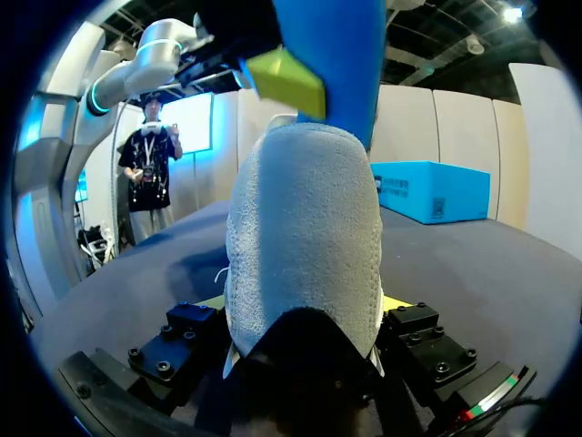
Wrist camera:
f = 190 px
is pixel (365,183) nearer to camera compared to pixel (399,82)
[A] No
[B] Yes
[B]

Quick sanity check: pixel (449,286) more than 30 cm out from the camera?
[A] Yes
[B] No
[B]

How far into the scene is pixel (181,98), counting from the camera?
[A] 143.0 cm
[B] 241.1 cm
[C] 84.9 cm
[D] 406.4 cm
[A]

